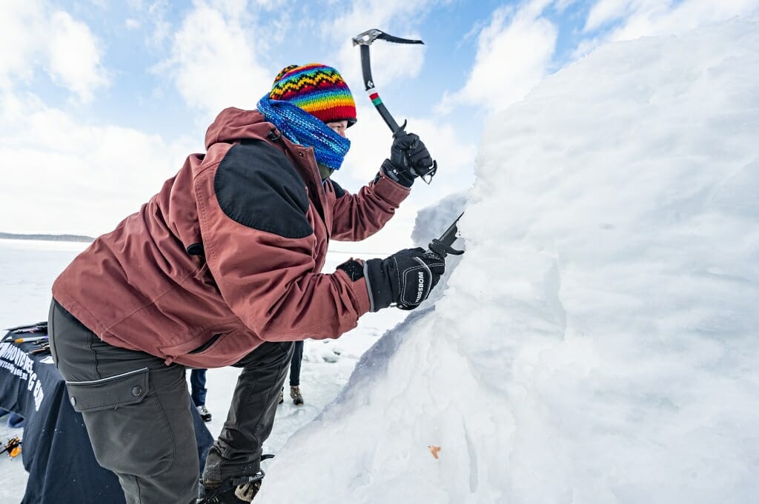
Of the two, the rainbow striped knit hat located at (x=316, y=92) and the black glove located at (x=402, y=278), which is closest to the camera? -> The black glove
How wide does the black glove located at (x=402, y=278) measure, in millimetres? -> About 152 millimetres
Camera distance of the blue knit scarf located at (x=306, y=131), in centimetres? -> About 133.5 centimetres
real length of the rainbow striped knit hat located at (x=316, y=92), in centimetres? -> About 27.5 centimetres
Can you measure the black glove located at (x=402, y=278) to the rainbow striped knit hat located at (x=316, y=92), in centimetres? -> About 68.7 centimetres
